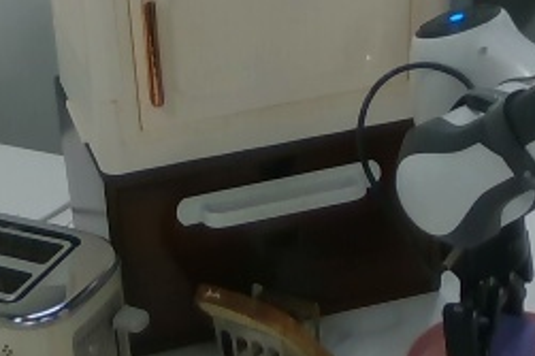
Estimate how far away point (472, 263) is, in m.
1.127
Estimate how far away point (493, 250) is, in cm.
111.5
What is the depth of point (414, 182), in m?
0.963
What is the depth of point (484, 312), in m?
1.157
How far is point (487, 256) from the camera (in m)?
1.119
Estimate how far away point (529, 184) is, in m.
0.887
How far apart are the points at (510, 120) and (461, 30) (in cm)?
16.3
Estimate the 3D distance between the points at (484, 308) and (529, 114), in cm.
32.6
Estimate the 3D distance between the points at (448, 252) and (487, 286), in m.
0.047
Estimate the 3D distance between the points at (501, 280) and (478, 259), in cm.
6.3
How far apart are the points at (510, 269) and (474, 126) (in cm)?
25.9
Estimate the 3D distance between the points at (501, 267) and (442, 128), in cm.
22.2
